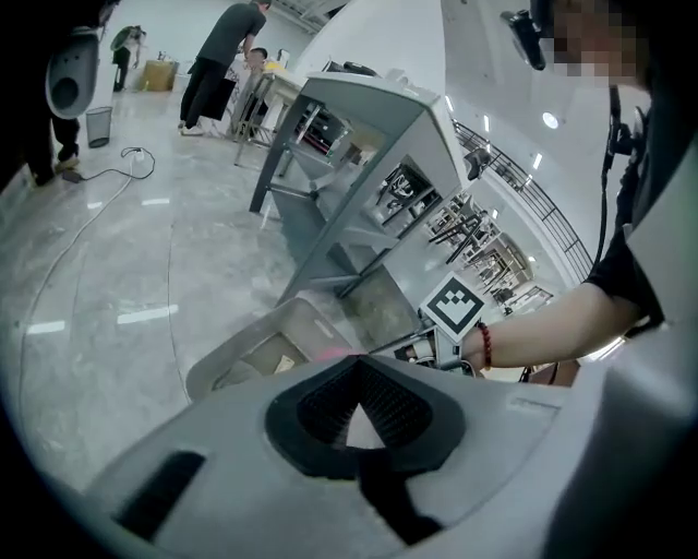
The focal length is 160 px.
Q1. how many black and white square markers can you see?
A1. just one

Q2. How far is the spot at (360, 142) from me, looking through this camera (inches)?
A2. 20

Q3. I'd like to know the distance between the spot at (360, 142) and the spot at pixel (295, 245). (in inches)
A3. 19

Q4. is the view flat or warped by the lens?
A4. warped, like a fisheye

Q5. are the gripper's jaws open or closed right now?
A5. it's hard to tell, since the jaws aren't clearly visible from this angle.

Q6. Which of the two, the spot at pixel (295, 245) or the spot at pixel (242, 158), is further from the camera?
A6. spot at pixel (242, 158)

